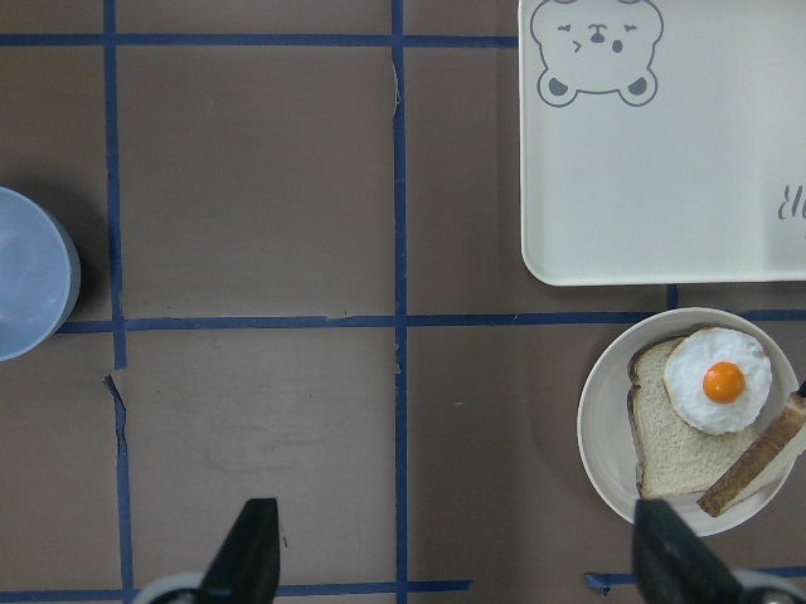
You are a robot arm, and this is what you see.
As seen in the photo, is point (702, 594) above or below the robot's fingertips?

below

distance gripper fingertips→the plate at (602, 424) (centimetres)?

approximately 38.5 centimeters

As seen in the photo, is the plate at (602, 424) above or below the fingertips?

above

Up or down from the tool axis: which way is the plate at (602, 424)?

down

